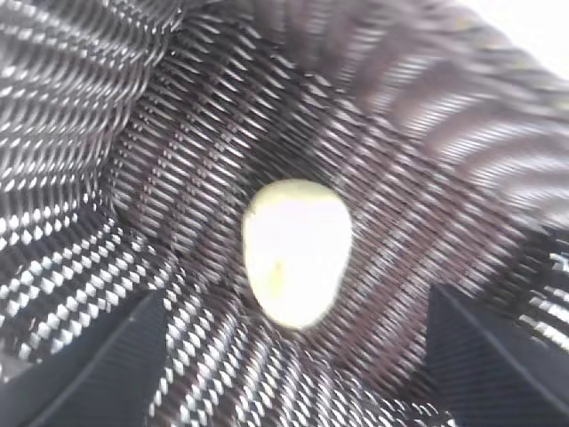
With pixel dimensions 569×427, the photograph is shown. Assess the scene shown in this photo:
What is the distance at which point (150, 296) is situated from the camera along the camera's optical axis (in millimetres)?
110

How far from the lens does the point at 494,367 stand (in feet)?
0.283

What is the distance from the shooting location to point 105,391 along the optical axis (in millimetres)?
84

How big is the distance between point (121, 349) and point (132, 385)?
12 millimetres

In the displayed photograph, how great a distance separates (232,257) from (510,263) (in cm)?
13.1

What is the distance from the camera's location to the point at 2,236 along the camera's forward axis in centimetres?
17.2

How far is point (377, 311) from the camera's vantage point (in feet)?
0.728

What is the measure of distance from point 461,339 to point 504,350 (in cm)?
1.5

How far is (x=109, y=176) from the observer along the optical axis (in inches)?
8.25

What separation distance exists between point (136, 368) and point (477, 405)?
7.2 cm

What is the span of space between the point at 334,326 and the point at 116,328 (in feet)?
0.477

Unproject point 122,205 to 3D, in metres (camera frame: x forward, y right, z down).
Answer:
(0.212, -0.077, 0.001)

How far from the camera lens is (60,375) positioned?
0.078m

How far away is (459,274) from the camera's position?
0.716 feet

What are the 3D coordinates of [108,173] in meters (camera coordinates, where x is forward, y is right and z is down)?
(0.209, -0.081, -0.014)

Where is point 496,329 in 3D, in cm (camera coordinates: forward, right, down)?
(9.3, 4.2, 2.6)

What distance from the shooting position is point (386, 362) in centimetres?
22.6

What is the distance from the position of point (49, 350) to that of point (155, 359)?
75mm
